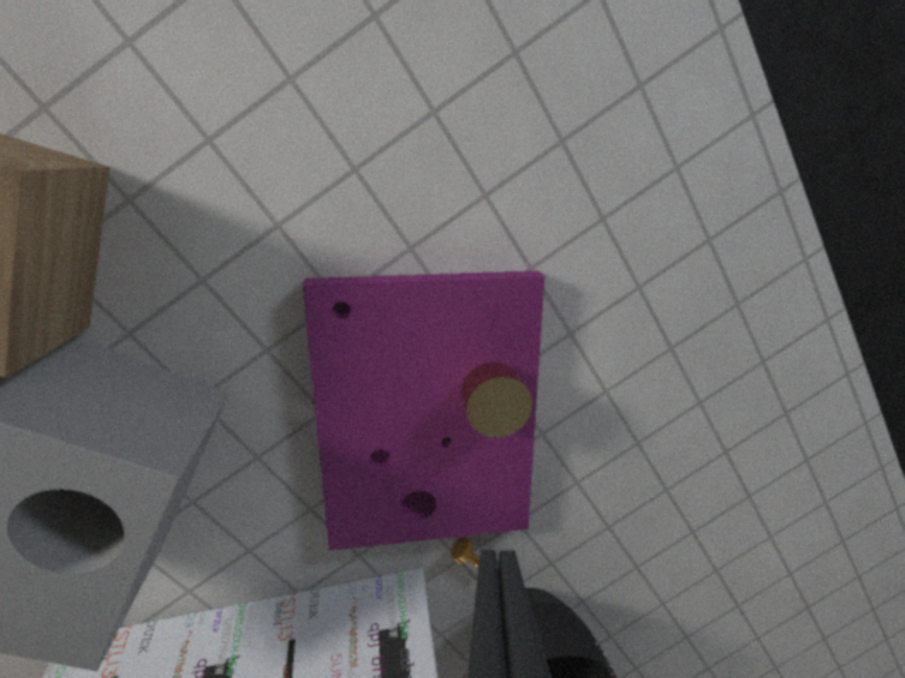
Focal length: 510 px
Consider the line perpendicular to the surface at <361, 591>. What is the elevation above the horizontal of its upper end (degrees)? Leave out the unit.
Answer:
13
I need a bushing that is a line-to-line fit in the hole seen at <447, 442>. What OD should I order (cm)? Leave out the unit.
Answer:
0.5
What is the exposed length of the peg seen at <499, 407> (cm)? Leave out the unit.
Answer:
1.6
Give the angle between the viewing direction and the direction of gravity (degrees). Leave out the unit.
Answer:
22
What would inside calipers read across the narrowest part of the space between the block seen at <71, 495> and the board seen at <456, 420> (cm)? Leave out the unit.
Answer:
3.5
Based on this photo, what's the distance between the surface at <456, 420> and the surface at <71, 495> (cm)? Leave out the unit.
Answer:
14.7
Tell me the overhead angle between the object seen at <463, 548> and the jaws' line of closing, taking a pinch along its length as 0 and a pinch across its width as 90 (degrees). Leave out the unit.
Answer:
47
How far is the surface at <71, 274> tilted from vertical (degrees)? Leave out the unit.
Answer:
0
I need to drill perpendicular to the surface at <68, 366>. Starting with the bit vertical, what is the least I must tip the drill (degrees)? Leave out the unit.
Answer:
90
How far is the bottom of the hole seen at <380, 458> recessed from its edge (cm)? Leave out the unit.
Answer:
0.4
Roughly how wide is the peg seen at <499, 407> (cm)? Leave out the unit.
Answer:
2.7
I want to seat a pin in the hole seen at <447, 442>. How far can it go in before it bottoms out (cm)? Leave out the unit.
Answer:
0.4
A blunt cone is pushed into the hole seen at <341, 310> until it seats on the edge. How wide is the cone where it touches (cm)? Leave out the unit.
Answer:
0.7
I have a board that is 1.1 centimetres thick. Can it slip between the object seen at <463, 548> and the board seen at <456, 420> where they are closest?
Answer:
No
